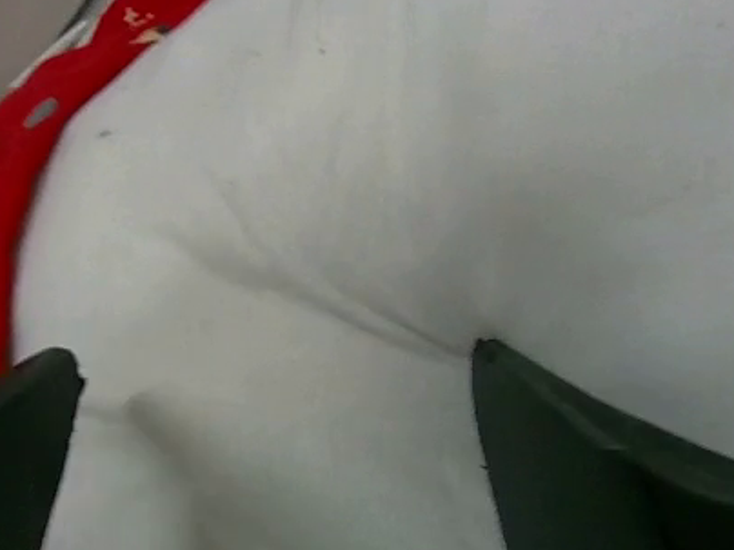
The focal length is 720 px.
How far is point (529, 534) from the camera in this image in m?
0.117

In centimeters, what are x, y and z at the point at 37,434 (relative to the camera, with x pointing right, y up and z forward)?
(-5.8, -2.8, 12.1)

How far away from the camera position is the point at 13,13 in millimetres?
529

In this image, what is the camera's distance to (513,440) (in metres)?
0.125

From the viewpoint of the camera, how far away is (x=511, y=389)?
126 mm

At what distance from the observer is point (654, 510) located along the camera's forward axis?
77 mm

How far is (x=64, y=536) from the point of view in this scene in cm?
18.2

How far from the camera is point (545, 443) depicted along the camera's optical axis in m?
0.108

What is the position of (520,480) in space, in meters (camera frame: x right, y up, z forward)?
(0.025, -0.034, 0.122)

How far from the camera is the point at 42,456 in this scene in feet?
0.403

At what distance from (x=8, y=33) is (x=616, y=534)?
1.948ft

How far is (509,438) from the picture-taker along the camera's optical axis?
12.7 cm

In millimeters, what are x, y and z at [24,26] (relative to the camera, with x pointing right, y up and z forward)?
(-271, 198, 542)
